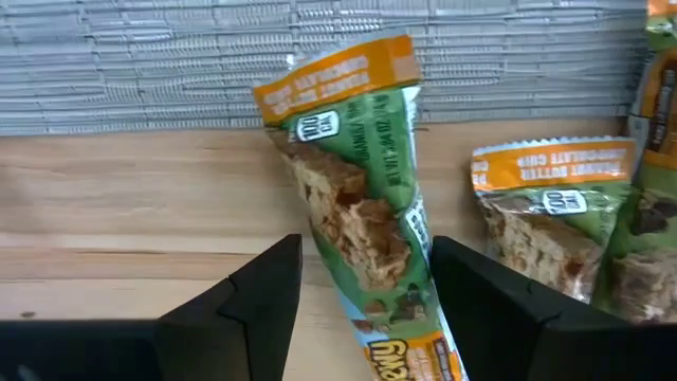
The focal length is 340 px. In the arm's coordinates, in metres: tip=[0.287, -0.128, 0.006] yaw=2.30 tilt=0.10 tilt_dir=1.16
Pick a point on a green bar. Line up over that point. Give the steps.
Green bar: at (364, 238)
Spot straight below the gripper: (372, 253)
Offset right in the image ≈ -0.004 m
Offset up in the image ≈ 0.015 m
Image right, in the arm's axes = (cos(yaw), sin(yaw)) = (cos(2.30), sin(2.30)) = (-0.666, 0.746)
Image up, in the arm's axes = (-sin(yaw), cos(yaw)) = (-0.746, -0.666)
Move = offset right × image right + offset up × image up = -0.004 × (-0.666, 0.746) + 0.015 × (-0.746, -0.666) = (-0.009, -0.013) m
Target = tip + move = (0.287, -0.128) + (-0.009, -0.013) = (0.278, -0.141) m
Distance to move = √((-0.009)² + (-0.013)²) = 0.016 m
Lined up already (within 0.02 m)? 0.016 < 0.02, so yes
